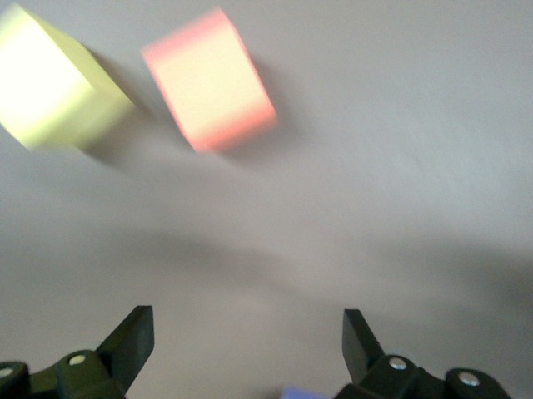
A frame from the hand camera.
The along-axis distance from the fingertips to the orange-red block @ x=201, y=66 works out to 48 millimeters.
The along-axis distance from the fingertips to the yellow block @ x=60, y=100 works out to 56 millimeters.
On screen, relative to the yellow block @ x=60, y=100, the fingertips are lower.
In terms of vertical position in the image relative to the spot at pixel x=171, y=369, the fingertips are further up.
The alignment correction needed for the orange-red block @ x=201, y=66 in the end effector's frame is 32 millimeters left and 144 millimeters up.
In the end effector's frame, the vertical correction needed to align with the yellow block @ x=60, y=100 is 125 millimeters up.
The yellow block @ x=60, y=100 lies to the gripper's left.
